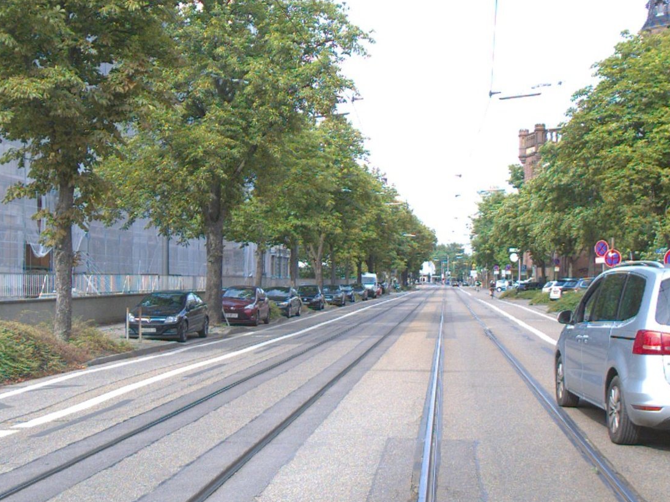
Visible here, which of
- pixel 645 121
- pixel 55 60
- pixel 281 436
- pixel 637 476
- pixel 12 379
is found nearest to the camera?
pixel 637 476

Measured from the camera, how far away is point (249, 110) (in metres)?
37.7

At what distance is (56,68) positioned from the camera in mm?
19060

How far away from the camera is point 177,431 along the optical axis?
399 inches

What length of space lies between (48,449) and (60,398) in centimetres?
472

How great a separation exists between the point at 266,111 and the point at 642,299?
22798 mm

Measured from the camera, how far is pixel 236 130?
31596mm

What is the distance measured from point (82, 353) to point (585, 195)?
164ft

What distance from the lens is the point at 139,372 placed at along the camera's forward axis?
17.3 m

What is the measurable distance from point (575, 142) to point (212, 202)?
15.2 metres

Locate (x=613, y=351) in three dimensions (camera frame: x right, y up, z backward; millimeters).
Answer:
(2750, -952, -10065)

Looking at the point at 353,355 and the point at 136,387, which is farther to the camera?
the point at 353,355

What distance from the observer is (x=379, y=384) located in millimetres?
14860

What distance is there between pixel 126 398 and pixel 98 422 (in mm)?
2361

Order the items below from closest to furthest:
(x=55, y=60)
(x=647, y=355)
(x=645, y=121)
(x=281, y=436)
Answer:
(x=647, y=355) < (x=281, y=436) < (x=55, y=60) < (x=645, y=121)

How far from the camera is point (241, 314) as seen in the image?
37886 millimetres

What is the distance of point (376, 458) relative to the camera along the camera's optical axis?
27.9ft

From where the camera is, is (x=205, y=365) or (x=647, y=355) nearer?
(x=647, y=355)

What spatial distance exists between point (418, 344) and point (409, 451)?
15602 mm

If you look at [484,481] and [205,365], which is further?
[205,365]

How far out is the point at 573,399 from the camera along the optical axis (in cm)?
1221

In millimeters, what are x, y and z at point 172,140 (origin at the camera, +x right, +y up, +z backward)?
(-5060, 3287, -30510)

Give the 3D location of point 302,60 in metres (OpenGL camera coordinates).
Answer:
(-1.11, 6.12, -33.33)
